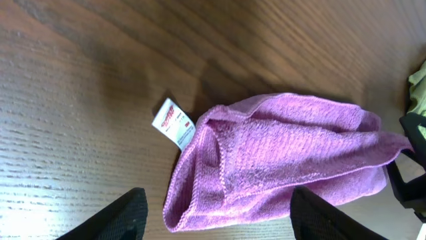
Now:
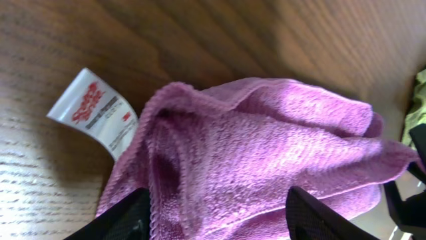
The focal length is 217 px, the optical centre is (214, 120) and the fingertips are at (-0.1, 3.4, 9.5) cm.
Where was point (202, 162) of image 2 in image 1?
[232, 152]
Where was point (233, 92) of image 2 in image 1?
[249, 106]
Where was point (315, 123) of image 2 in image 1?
[314, 122]
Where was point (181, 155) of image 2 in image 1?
[220, 147]
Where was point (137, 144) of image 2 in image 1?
[195, 139]
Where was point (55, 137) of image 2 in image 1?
[148, 136]
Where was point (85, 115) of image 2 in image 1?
[166, 124]
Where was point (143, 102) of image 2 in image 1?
[195, 114]
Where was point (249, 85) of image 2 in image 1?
[259, 100]
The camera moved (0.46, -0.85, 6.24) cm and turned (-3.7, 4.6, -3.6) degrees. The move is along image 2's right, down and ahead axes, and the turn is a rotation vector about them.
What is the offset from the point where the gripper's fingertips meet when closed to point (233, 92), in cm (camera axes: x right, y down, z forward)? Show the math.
Match in image 1: (249, 106)
Lens distortion: small
Corrected for the turn = (249, 106) rotated by (3.7, -4.6, 3.6) degrees = (233, 94)
Disparity in y = 94 − 92 = 2 px, too small to triangulate
Depth by eye ≈ 10.9 cm
Right of the camera = (x − centre x) × depth / focal length = (233 − 214) × 10.9 / 217 = 1.0 cm
Down from the camera = (y − centre y) × depth / focal length = (92 − 120) × 10.9 / 217 = -1.4 cm
From the fingertips = (right, down, depth) − fingertips = (1.0, -1.4, 10.9) − (-0.1, 3.4, 9.5) = (1.1, -4.8, 1.4) cm
Would closing now pinch that exact spot? no
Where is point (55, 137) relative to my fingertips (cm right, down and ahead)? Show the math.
Match in image 1: (148, 136)
Lens distortion: small
Corrected for the turn = (148, 136) rotated by (3.7, -4.6, 3.6) degrees = (128, 117)
Disparity in x = 128 − 55 = 73 px
Pixels from centre = 128 − 214 = -86 px
Depth = (focal length × move right − pixels from centre × move ahead) / disparity = (217 × 0.46 − (-86) × 6.24) / 73 = (99.82 − (-536.64)) / 73 = 636.46 / 73 = 8.7 cm
Right of the camera = (x − centre x) × depth / focal length = (55 − 214) × 8.7 / 217 = -6.4 cm
Down from the camera = (y − centre y) × depth / focal length = (137 − 120) × 8.7 / 217 = 0.7 cm
From the fingertips = (right, down, depth) − fingertips = (-6.4, 0.7, 8.7) − (-0.1, 3.4, 9.5) = (-6.3, -2.7, -0.8) cm
Would closing now pinch that exact spot? no
